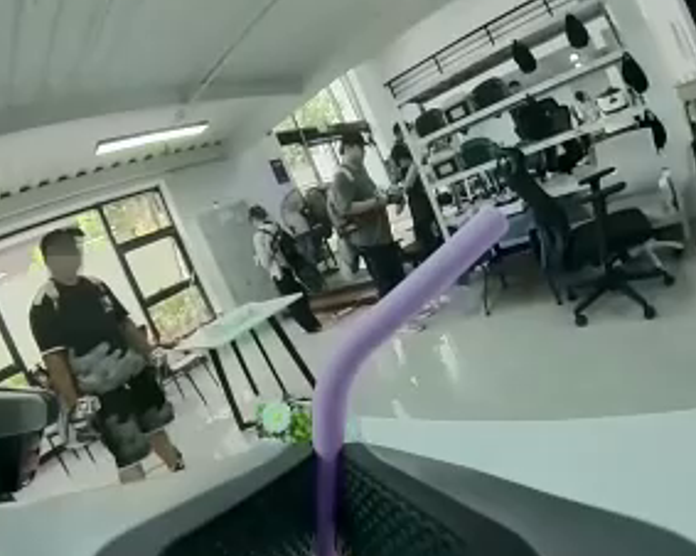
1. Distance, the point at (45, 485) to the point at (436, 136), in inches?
190.6 in.
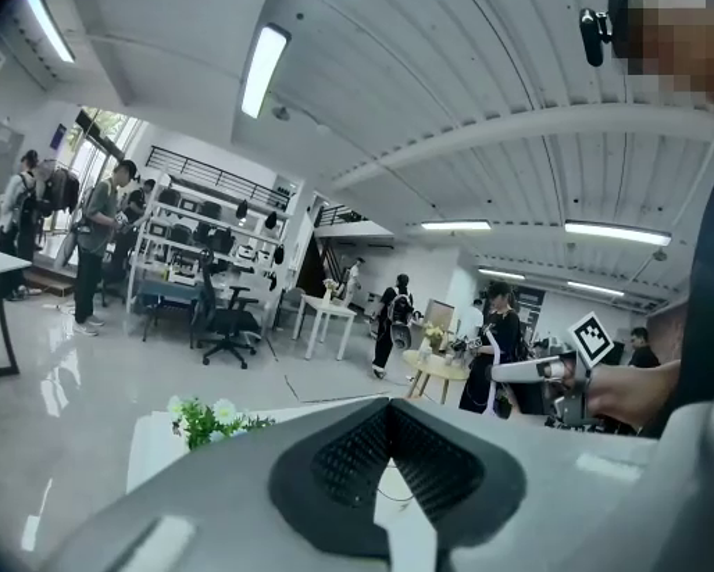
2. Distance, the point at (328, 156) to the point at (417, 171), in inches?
52.1 in.
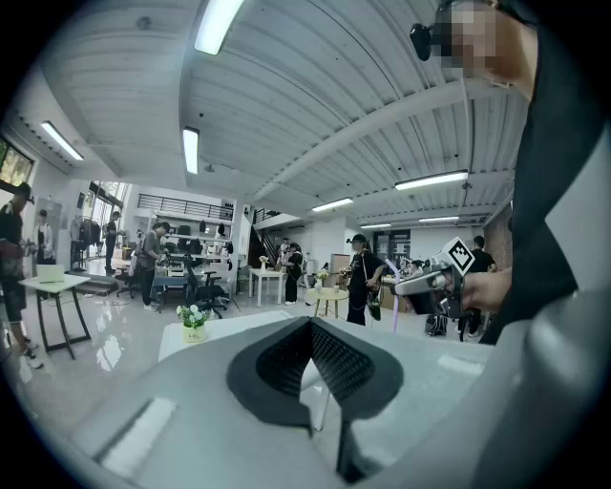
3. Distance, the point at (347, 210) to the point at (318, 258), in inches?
77.2 in.
